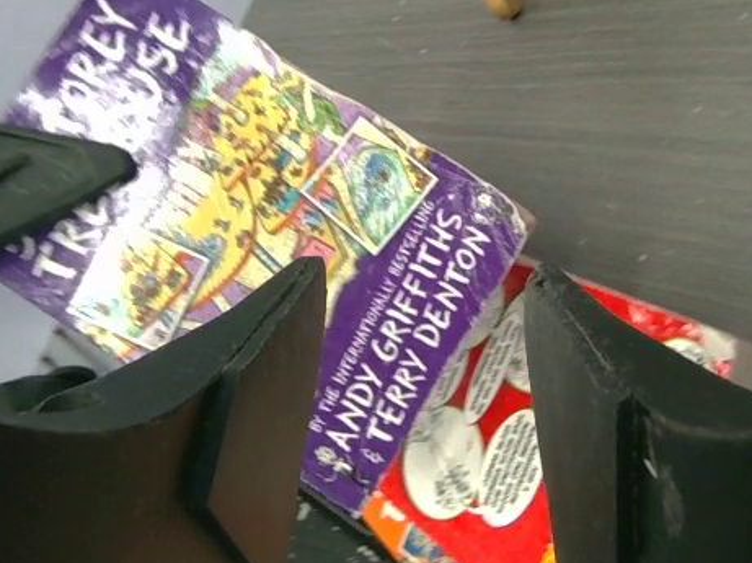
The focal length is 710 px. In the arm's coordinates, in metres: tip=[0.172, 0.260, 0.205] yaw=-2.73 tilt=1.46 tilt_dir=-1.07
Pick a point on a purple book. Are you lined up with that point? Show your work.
Purple book: pixel (283, 177)
Going straight down, the gripper lands at: (748, 434)
Offset right in the image ≈ -0.099 m
Offset up in the image ≈ 0.083 m
Image right, in the arm's axes = (cos(yaw), sin(yaw)) = (cos(-2.73), sin(-2.73)) = (-0.916, -0.400)
Image up, in the arm's axes = (-sin(yaw), cos(yaw)) = (0.400, -0.916)
Move = offset right × image right + offset up × image up = -0.099 × (-0.916, -0.400) + 0.083 × (0.400, -0.916) = (0.124, -0.036) m
New position = tip + move = (0.172, 0.260) + (0.124, -0.036) = (0.296, 0.224) m
Distance to move = √(0.124² + (-0.036)²) = 0.129 m
Lined up (within 0.02 m)? 0.129 ≥ 0.02, so no
